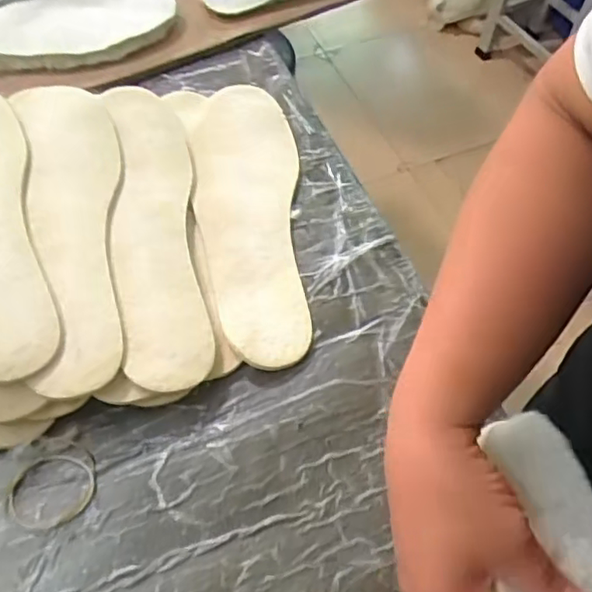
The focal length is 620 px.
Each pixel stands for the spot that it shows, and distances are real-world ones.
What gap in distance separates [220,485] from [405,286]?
19.8 centimetres

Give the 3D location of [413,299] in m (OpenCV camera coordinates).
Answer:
(0.088, 0.003, 0.459)

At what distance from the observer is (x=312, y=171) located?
52.7 centimetres

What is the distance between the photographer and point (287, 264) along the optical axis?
1.536 ft

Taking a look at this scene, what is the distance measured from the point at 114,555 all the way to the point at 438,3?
1.799 meters

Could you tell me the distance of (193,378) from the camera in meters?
0.408

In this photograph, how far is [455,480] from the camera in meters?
0.288

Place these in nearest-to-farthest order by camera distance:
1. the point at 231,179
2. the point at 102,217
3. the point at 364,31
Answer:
the point at 102,217, the point at 231,179, the point at 364,31

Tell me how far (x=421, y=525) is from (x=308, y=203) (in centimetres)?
28.9

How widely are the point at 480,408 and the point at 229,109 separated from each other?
356 mm

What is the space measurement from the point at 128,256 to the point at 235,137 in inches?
6.05

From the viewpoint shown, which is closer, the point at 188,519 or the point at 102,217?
the point at 188,519

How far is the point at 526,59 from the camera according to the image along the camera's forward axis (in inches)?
72.49

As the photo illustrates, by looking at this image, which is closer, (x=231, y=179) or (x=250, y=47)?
(x=231, y=179)

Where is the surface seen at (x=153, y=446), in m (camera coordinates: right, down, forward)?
(-0.093, 0.098, 0.404)

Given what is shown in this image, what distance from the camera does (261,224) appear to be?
1.601 feet

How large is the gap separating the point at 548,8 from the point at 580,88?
1785 millimetres

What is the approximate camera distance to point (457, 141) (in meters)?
1.639

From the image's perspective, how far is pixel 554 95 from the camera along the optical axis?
1.030ft

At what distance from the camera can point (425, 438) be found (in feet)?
0.965

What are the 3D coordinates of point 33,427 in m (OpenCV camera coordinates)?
(-0.167, 0.084, 0.393)

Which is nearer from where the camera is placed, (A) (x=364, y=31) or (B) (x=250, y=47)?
(B) (x=250, y=47)

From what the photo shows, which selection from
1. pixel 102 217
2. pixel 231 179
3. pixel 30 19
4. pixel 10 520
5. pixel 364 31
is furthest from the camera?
pixel 364 31
